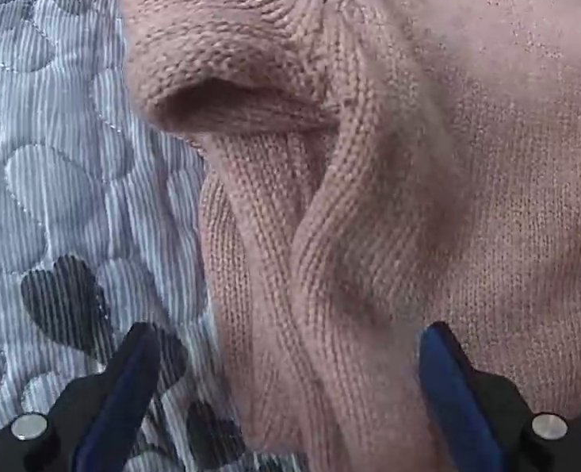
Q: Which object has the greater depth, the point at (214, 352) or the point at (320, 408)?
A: The point at (214, 352).
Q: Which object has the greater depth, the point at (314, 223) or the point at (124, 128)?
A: The point at (124, 128).
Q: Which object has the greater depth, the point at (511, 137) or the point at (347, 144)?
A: The point at (511, 137).
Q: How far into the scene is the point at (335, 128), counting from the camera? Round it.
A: 11 cm.
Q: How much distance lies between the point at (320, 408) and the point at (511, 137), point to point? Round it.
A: 10 cm.
